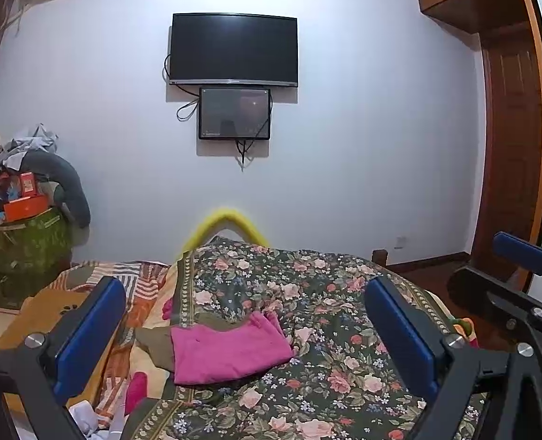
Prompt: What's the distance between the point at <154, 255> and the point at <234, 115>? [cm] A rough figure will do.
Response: 97

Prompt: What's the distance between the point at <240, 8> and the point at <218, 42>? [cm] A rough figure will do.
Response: 30

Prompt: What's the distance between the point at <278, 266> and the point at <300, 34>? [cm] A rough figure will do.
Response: 140

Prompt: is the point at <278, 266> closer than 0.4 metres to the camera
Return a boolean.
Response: false

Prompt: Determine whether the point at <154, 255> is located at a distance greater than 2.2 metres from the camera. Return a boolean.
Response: false

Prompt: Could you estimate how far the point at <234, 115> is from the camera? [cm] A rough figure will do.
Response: 150

